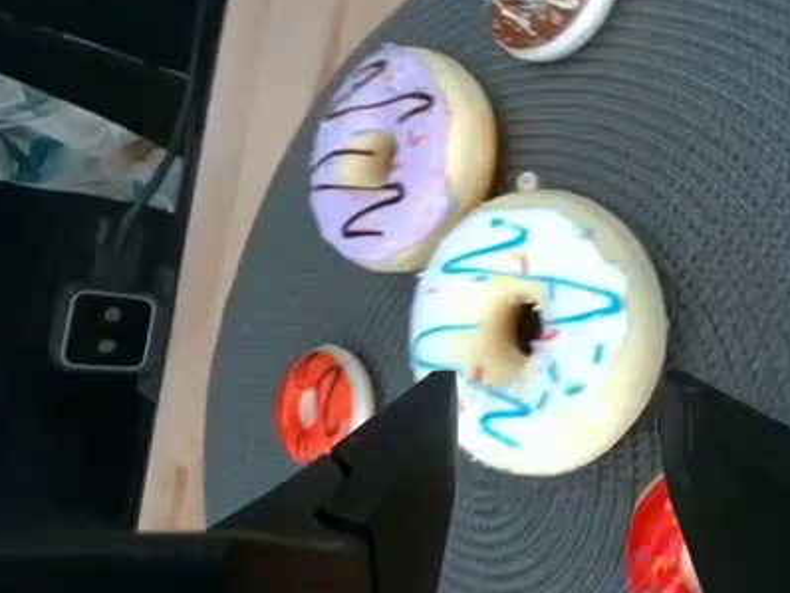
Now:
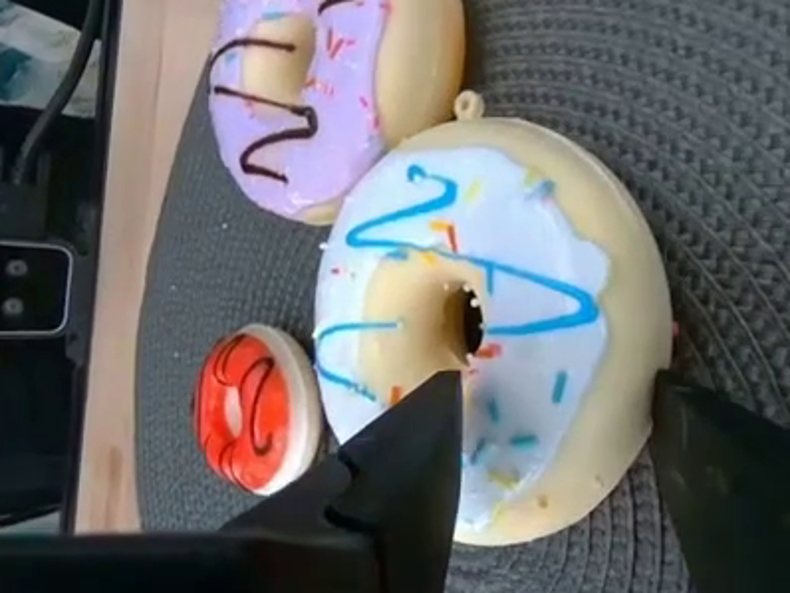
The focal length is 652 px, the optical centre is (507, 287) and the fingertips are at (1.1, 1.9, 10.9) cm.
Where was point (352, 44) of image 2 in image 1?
[427, 138]
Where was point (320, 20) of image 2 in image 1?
[400, 127]
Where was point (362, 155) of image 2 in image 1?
[441, 215]
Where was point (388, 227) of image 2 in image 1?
[475, 259]
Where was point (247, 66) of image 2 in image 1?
[342, 167]
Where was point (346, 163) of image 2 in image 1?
[429, 220]
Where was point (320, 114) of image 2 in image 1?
[408, 186]
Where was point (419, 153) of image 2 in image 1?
[496, 211]
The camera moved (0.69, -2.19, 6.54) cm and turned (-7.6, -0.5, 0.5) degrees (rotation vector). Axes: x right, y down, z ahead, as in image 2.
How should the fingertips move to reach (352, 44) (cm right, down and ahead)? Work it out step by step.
In image 1: (427, 138)
Lens distortion: small
With the camera's turn undone = (427, 138) rotated by (7.6, 0.5, -0.5) degrees = (428, 45)
Shift in x = 428 − 352 = 76 px
Pixels from centre = 428 − 507 = -79 px
Depth = (focal length × move right − pixels from centre × move ahead) ÷ shift = (652 × 0.69 − (-79) × 6.54) ÷ 76 = (449.88 − (-516.66)) ÷ 76 = 966.54 ÷ 76 = 12.7 cm
Right of the camera = (x − centre x) × depth ÷ focal length = (352 − 507) × 12.7 ÷ 652 = -3.0 cm
Down from the camera = (y − centre y) × depth ÷ focal length = (44 − 287) × 12.7 ÷ 652 = -4.7 cm
From the fingertips = (right, down, depth) − fingertips = (-3.0, -4.7, 12.7) − (1.1, 1.9, 10.9) = (-4.1, -6.6, 1.8) cm
If I closed now, would that point be between the fingertips? no
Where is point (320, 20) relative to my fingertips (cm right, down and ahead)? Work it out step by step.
In image 1: (400, 127)
Lens distortion: small
With the camera's turn undone = (400, 127) rotated by (7.6, 0.5, -0.5) degrees = (400, 33)
Shift in x = 400 − 320 = 80 px
Pixels from centre = 400 − 507 = -107 px
Depth = (focal length × move right − pixels from centre × move ahead) ÷ shift = (652 × 0.69 − (-107) × 6.54) ÷ 80 = (449.88 − (-699.78)) ÷ 80 = 1149.66 ÷ 80 = 14.4 cm
Right of the camera = (x − centre x) × depth ÷ focal length = (320 − 507) × 14.4 ÷ 652 = -4.1 cm
Down from the camera = (y − centre y) × depth ÷ focal length = (20 − 287) × 14.4 ÷ 652 = -5.9 cm
From the fingertips = (right, down, depth) − fingertips = (-4.1, -5.9, 14.4) − (1.1, 1.9, 10.9) = (-5.2, -7.8, 3.5) cm
If I closed now, would that point be between the fingertips? no
